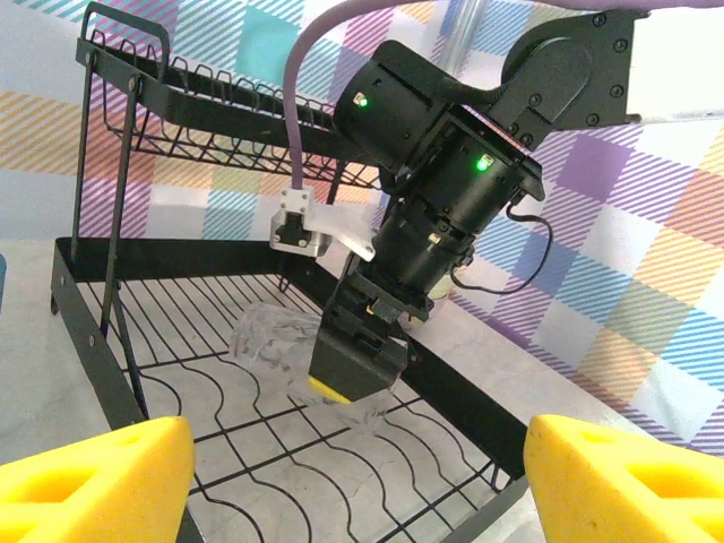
* **point 487,59 z-depth:** 33 inches
* **camera depth of point 62,339:** 16 inches
* **point 342,87 range from camera:** 30 inches
* **point 404,158 distance from lens:** 11 inches
* **straight-line distance point 487,59 to point 62,339:** 32 inches
